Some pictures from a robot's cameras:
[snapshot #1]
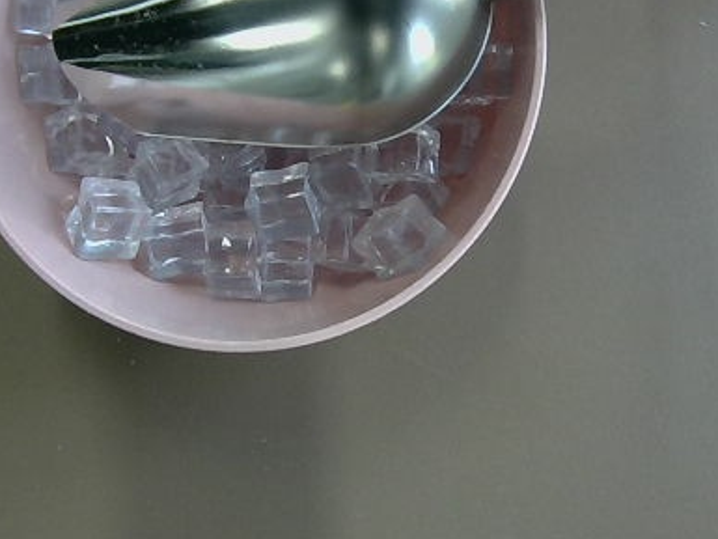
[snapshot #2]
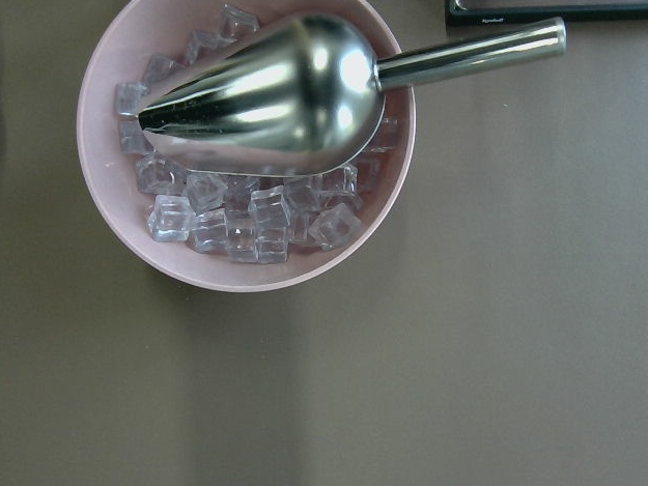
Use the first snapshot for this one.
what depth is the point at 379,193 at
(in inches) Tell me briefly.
Estimated at 12.3 in.
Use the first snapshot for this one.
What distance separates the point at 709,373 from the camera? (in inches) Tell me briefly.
14.3 in or so.
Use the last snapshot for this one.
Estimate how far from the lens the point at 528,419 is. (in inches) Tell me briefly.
It's 14.1 in away.
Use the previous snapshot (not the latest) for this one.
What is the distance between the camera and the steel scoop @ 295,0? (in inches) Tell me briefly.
Its depth is about 10.6 in.
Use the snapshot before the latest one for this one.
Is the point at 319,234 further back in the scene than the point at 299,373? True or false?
false
